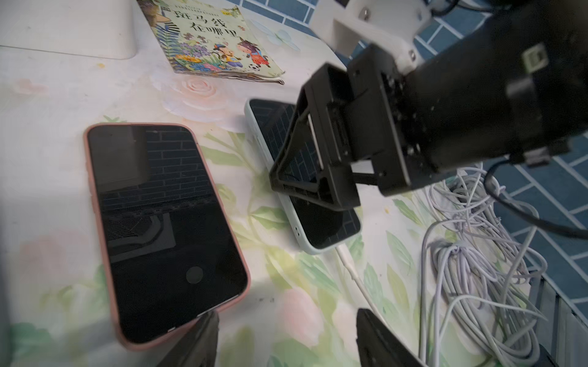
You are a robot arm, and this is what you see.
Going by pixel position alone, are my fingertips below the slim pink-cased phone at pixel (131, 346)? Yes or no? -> No
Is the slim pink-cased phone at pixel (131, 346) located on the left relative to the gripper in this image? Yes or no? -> Yes
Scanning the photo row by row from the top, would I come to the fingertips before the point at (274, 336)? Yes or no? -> Yes
